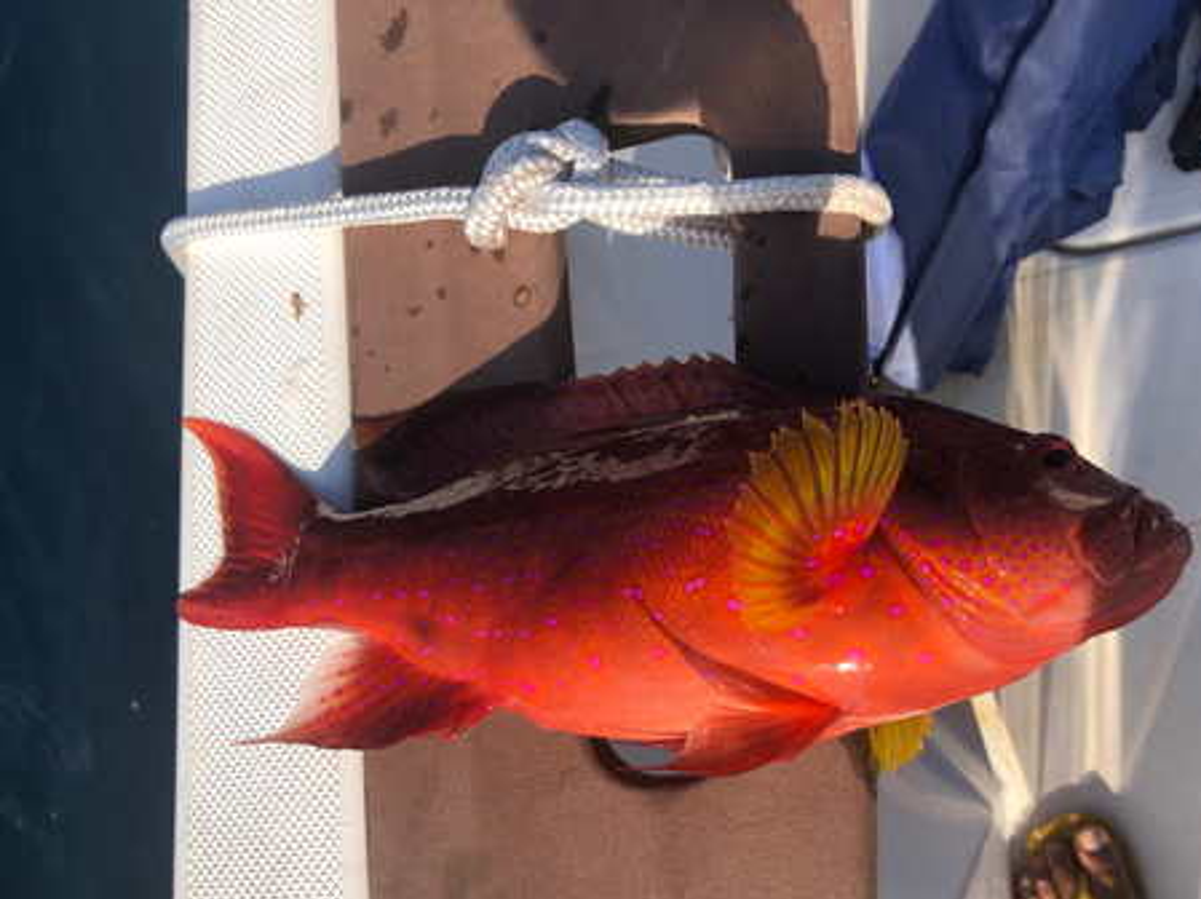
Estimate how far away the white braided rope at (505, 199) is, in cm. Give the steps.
Edge pixels: (166, 226), (889, 199)
Real span ≈ 36.8 cm
Span in pixels = √((889 − 166)² + (226 − 199)²) = 724 px
Focal length ≈ 1020 px
Depth = focal length × real span ÷ span in pixels = 1020 × 36.8 ÷ 724 = 51.8 cm
